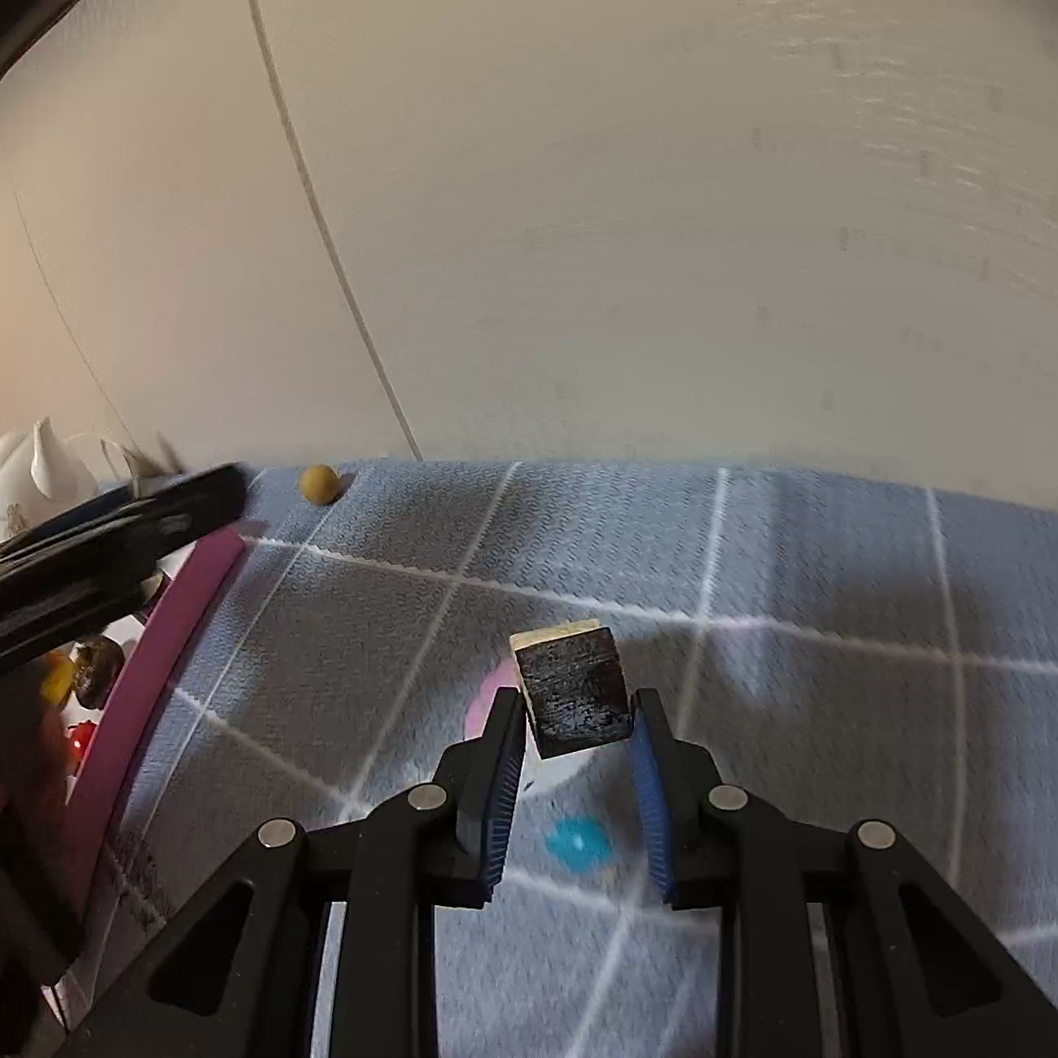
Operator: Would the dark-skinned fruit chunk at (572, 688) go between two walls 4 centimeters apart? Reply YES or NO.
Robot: YES
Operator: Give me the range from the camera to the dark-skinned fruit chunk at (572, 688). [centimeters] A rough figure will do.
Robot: 11 centimeters
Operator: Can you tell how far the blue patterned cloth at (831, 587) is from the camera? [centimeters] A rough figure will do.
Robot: 19 centimeters
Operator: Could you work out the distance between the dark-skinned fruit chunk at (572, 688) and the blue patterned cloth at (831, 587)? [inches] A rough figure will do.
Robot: 5 inches
